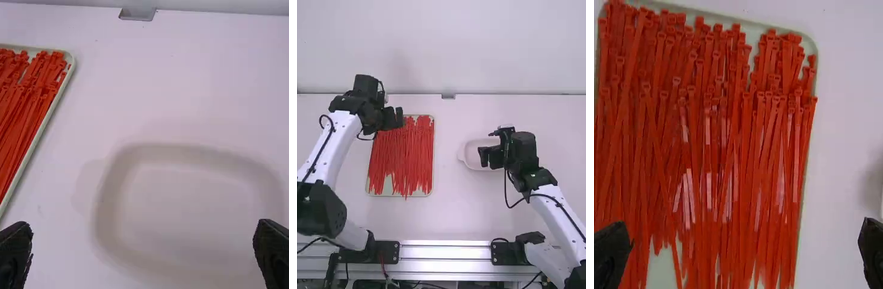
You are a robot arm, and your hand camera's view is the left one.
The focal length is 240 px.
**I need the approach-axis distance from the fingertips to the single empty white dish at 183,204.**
~140 mm.

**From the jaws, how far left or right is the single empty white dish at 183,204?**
Right by 45 mm.

